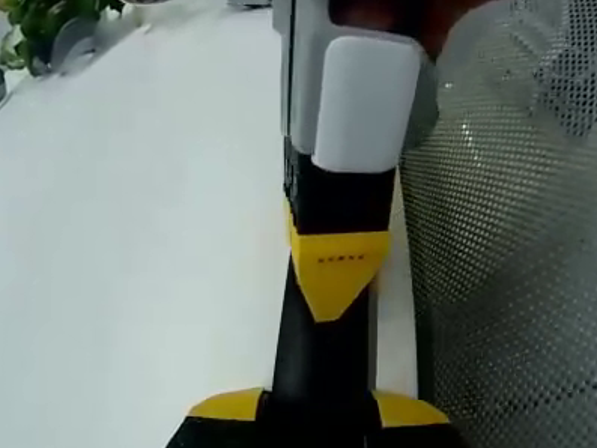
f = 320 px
Query: Range to the black remote control at (319, 358)? Report lengths in cm.
Result: 10.0 centimeters
Query: Give the 3D distance separating the white table at (93, 268) and the black remote control at (319, 358). Report lengths in cm.
Result: 14.9 centimeters
Query: What's the depth to pixel (402, 289)? Report lengths in cm.
Result: 14.5 centimeters
Query: Camera-to-white table at (93, 268) range? Report lengths in cm.
Result: 16.5 centimeters
